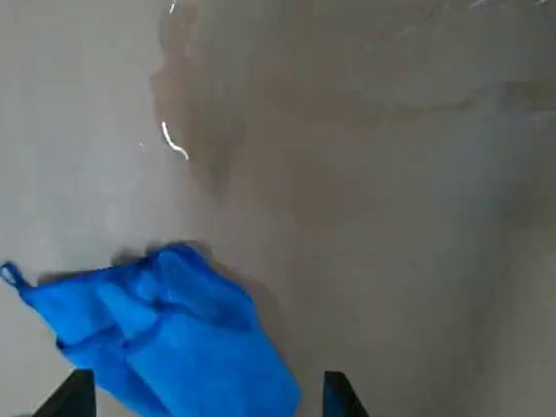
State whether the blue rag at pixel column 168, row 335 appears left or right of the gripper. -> Left, no doubt.
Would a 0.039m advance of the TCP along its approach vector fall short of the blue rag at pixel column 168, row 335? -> Yep.
